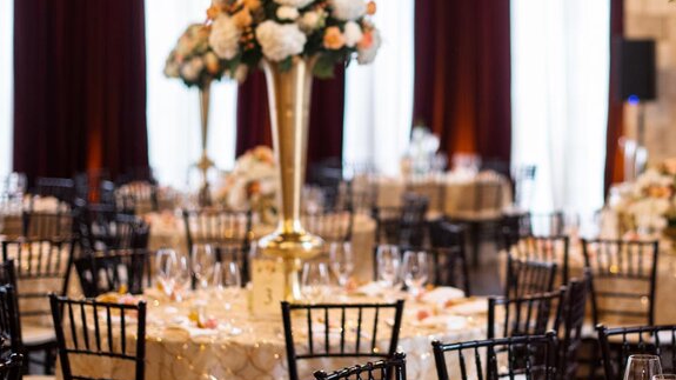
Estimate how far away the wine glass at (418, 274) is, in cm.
577.0
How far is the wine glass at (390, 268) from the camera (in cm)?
577.7
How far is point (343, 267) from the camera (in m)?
5.816
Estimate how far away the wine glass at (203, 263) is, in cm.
574.6
